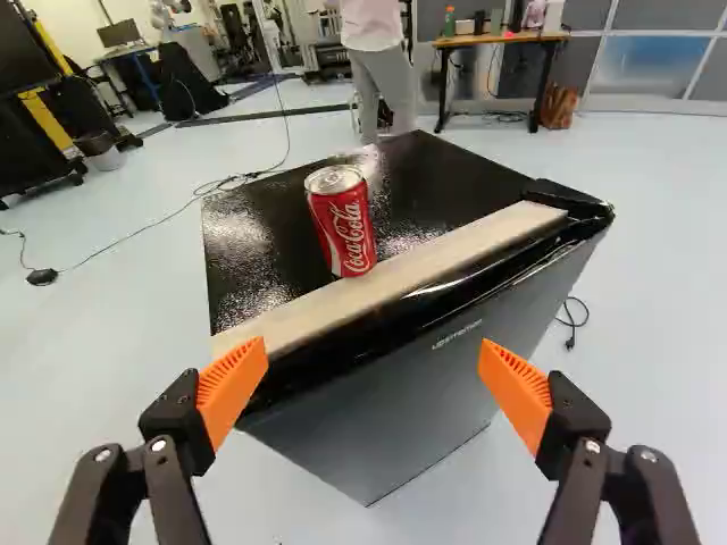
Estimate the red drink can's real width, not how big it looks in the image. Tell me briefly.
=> Probably around 53 mm.
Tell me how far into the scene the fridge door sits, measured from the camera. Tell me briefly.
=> Approximately 349 mm.
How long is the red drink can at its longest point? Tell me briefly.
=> around 113 mm
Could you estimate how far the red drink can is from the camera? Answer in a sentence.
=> It's roughly 265 mm from the lens.
